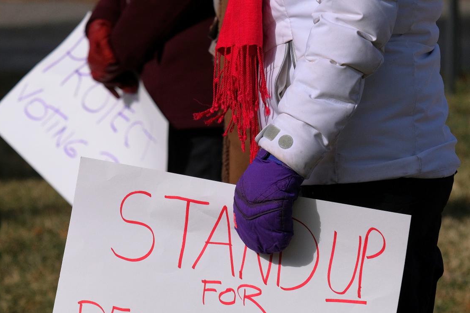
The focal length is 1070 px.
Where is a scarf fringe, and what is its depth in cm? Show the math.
Location: (238, 92)
Opposite edges: (238, 47), (249, 161)
Size in pixels = √((249 − 238)² + (161 − 47)²) = 115 px
True size ≈ 19.2 cm
Depth = focal length × true size ÷ size in pixels = 1070 × 19.2 ÷ 115 = 178.6 cm
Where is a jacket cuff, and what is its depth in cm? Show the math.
Location: (293, 143)
Opposite edges: (265, 127), (319, 159)
Size in pixels = √((319 − 265)² + (159 − 127)²) = 63 px
True size ≈ 9.8 cm
Depth = focal length × true size ÷ size in pixels = 1070 × 9.8 ÷ 63 = 166.4 cm
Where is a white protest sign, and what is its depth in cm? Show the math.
Location: (77, 118)
Opposite edges: (3, 99), (166, 143)
Size in pixels = √((166 − 3)² + (143 − 99)²) = 169 px
True size ≈ 40.0 cm
Depth = focal length × true size ÷ size in pixels = 1070 × 40.0 ÷ 169 = 253.3 cm
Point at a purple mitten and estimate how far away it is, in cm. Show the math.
Location: (266, 204)
Opposite edges: (262, 252), (269, 153)
Size in pixels = √((269 − 262)² + (252 − 153)²) = 99 px
True size ≈ 15.5 cm
Depth = focal length × true size ÷ size in pixels = 1070 × 15.5 ÷ 99 = 167.5 cm
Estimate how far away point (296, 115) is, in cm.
166.2
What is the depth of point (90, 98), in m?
2.532
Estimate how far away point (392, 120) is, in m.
1.754
